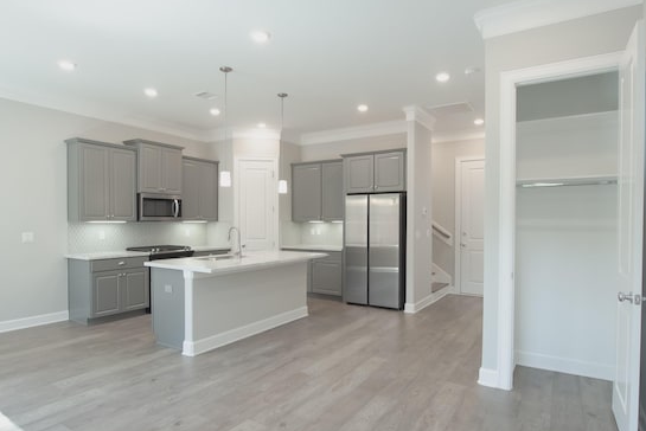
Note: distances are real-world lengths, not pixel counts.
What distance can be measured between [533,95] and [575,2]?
80cm

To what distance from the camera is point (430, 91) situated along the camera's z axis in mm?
5051

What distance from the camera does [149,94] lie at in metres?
5.06

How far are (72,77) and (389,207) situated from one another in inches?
172

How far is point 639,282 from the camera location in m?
2.21

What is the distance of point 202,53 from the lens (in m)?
3.85

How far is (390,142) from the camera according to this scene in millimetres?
6669

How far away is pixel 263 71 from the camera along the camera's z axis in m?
4.32

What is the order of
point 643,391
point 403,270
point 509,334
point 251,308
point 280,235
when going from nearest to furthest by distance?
point 643,391
point 509,334
point 251,308
point 403,270
point 280,235

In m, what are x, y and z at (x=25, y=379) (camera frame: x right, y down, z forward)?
(-2.49, 1.37, 3.27)

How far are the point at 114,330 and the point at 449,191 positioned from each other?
583cm

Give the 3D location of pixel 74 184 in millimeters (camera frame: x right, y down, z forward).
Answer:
(-3236, -407, 5137)

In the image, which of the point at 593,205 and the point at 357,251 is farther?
the point at 357,251

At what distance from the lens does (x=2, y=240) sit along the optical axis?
15.2 ft

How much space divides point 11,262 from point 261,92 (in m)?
3.64

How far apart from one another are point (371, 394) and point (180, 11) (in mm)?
3284

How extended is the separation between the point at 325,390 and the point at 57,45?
3.87 m

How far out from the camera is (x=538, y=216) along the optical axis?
12.2 ft

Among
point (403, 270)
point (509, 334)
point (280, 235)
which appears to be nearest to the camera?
point (509, 334)

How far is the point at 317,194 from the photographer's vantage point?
716 centimetres

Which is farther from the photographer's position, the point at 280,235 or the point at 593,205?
the point at 280,235

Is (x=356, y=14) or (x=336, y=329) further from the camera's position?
(x=336, y=329)

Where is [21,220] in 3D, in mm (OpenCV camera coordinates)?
(-3664, 66, 4786)
